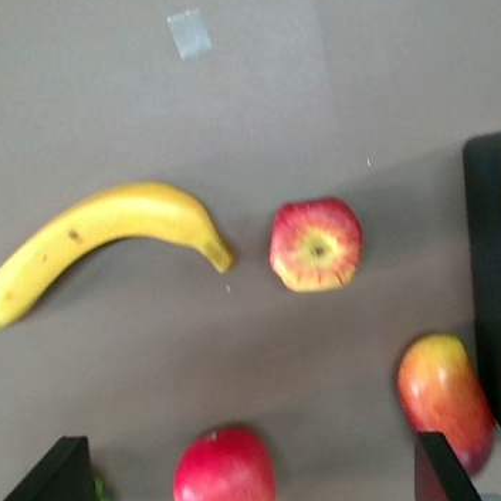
With the least rotation, the arm should get the curved yellow banana off the edge of the image. Should the camera yaw left or right? -> right
To blur out the curved yellow banana for privacy, which half of the image can stay sharp, left or right? -> right
